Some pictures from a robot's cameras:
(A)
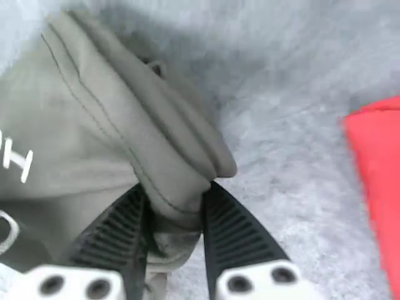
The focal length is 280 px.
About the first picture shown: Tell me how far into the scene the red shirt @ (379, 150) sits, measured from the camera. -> 13.7 cm
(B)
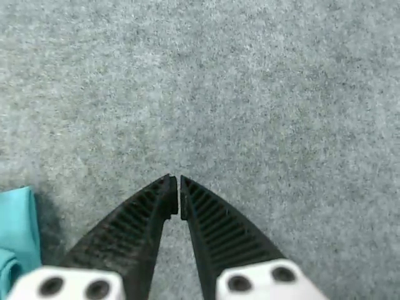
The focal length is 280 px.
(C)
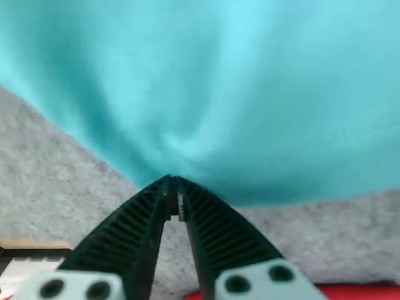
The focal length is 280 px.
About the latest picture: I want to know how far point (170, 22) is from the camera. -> 9.1 cm
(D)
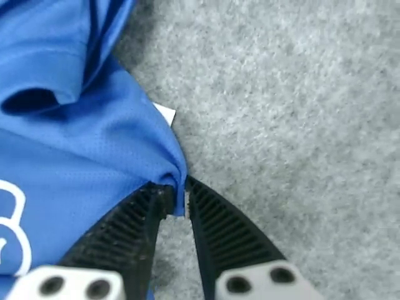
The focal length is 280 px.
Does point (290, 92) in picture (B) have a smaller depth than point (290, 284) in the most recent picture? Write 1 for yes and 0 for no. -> 0
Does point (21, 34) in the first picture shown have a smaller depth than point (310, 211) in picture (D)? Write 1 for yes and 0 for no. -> 0
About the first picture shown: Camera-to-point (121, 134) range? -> 11.4 cm
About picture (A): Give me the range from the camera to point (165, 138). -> 11.6 cm
